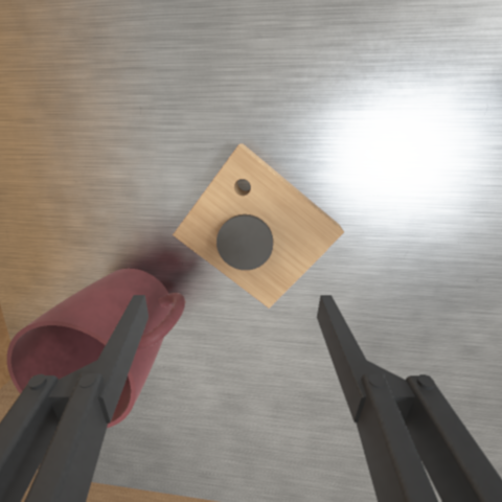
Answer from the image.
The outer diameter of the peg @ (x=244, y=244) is 4.7 cm.
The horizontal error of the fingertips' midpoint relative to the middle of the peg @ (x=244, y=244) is 1.3 cm.
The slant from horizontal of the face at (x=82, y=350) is 85°.
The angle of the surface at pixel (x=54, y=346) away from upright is 4°.
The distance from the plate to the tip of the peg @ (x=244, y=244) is 0.7 cm.
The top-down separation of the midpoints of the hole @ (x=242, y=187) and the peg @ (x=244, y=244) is 4.5 cm.
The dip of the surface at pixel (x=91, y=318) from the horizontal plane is 89°.
